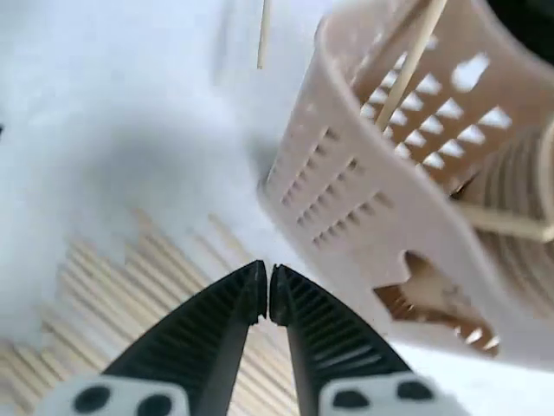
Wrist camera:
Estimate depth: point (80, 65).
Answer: 281 mm.
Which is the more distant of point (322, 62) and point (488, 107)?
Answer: Point (488, 107).
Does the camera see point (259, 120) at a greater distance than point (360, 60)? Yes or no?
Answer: Yes.
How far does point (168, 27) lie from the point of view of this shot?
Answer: 303 mm.
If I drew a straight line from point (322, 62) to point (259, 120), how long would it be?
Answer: 169 mm.
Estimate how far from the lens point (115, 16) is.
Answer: 298 mm.
